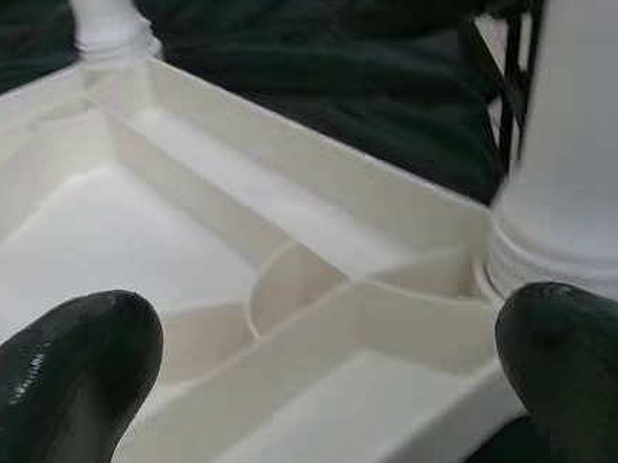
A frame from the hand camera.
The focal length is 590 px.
> please estimate depth for the spot at pixel (36, 104)
Tell me briefly.
Approximately 31.8 centimeters.
> please estimate depth for the spot at pixel (438, 452)
Tell me briefly.
Approximately 15.4 centimeters.
> please estimate depth for the spot at pixel (272, 243)
Tell me briefly.
Approximately 22.5 centimeters.
> please estimate depth for the spot at pixel (604, 416)
Tell me briefly.
Approximately 7.4 centimeters.
> please estimate depth for the spot at pixel (292, 51)
Tell me briefly.
Approximately 39.5 centimeters.
